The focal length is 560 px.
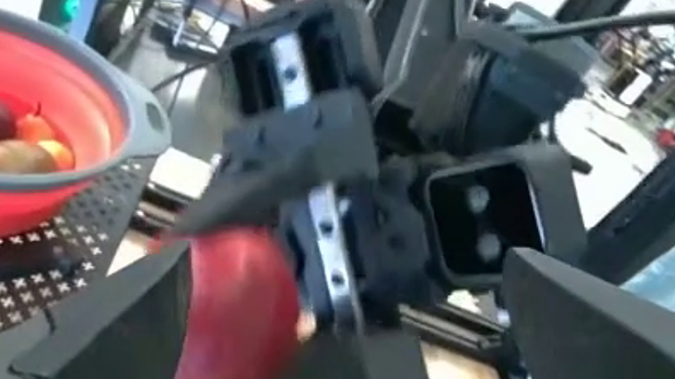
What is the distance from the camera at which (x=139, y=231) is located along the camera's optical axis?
1.971 ft

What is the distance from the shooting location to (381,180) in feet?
0.709

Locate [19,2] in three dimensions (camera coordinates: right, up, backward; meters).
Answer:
(-1.497, 0.881, -2.488)

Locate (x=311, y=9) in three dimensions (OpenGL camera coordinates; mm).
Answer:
(-10, 67, -206)

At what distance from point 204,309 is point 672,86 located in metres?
5.973

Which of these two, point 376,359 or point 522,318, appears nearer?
point 522,318

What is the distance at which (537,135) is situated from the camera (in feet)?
0.871

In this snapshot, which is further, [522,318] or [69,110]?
[69,110]

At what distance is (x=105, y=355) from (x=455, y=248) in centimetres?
16.3

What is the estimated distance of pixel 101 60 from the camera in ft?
1.326

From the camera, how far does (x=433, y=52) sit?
0.391 meters

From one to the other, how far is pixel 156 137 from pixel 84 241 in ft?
0.283

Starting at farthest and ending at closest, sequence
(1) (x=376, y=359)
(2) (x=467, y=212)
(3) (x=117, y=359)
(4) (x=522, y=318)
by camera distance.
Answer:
1. (2) (x=467, y=212)
2. (1) (x=376, y=359)
3. (4) (x=522, y=318)
4. (3) (x=117, y=359)

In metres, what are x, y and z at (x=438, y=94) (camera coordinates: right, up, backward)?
(0.049, 0.047, -0.278)

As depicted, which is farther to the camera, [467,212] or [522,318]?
[467,212]

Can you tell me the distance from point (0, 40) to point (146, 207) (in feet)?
0.870

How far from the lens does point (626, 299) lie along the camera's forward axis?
3.25 inches

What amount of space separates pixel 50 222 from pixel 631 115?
19.039ft

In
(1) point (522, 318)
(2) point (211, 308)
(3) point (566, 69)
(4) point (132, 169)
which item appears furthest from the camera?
(4) point (132, 169)

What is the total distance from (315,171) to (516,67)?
12.5 centimetres

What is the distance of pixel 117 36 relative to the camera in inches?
90.73

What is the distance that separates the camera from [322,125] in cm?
19.3

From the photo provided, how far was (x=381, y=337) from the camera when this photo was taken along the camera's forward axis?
19.1cm
